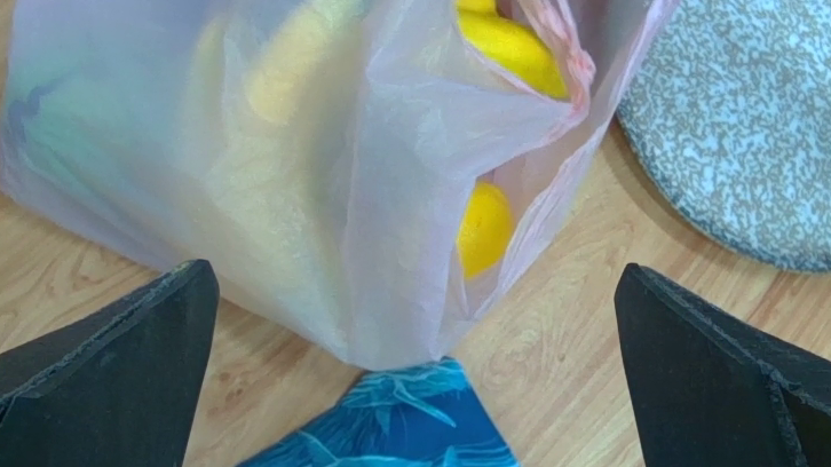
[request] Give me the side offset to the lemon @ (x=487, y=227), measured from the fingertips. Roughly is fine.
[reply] Best guess: 4 cm to the right.
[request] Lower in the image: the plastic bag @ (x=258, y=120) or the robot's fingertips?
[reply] The robot's fingertips are lower in the image.
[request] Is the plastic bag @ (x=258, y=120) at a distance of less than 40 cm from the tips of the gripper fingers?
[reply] yes
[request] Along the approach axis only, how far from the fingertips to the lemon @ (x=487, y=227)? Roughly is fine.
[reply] Around 16 cm to go.
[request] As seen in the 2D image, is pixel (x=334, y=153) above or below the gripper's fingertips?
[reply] In the 2D image, pixel (x=334, y=153) is above the gripper's fingertips.
